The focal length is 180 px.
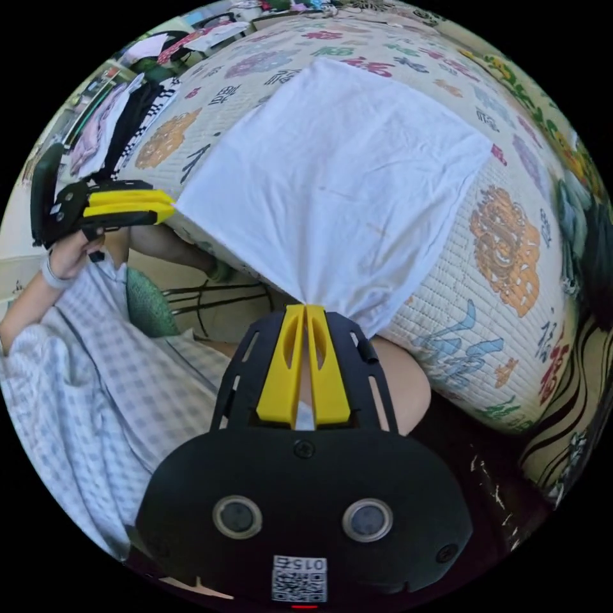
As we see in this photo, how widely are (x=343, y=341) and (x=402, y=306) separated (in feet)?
0.464

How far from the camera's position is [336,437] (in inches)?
1.86

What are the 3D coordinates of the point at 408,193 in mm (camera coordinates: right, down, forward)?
(113, -127, 150)

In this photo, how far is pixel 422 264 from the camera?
16.2 centimetres

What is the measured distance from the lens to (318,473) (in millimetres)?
38

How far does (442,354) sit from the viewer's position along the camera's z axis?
200 millimetres

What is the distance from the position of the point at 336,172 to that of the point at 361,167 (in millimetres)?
27

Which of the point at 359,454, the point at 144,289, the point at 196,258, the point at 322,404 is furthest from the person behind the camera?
the point at 196,258

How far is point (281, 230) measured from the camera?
0.193 metres

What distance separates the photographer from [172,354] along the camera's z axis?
0.585 ft

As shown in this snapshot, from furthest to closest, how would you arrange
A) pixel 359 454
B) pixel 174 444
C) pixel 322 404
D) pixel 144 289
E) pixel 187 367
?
pixel 144 289
pixel 187 367
pixel 174 444
pixel 322 404
pixel 359 454

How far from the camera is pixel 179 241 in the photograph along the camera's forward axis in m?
0.502

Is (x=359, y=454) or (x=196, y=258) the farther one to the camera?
(x=196, y=258)

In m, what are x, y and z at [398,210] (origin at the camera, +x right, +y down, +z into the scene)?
(0.098, -0.105, 0.154)

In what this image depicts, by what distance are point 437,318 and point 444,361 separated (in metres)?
0.077

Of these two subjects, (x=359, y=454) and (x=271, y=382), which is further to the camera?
(x=271, y=382)

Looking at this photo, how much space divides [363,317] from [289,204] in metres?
0.151

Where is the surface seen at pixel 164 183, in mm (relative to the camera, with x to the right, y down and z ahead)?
(-275, -251, 231)

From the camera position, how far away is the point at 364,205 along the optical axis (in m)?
0.160

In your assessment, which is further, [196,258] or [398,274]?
[196,258]

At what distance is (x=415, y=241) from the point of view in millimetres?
157

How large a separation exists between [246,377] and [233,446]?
3.1 centimetres

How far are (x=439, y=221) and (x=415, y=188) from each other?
1.83 inches
